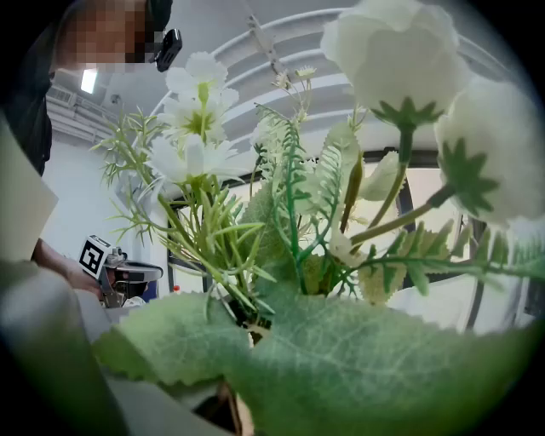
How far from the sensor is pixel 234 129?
657 mm

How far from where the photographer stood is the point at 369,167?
0.630m

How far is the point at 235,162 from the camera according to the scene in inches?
30.19

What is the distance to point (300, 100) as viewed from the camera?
480 mm

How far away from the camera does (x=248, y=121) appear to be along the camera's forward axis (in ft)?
2.013

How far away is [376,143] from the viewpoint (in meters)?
0.533

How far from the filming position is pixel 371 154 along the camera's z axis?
602 millimetres

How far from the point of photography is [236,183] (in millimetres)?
1006

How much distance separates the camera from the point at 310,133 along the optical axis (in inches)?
20.85
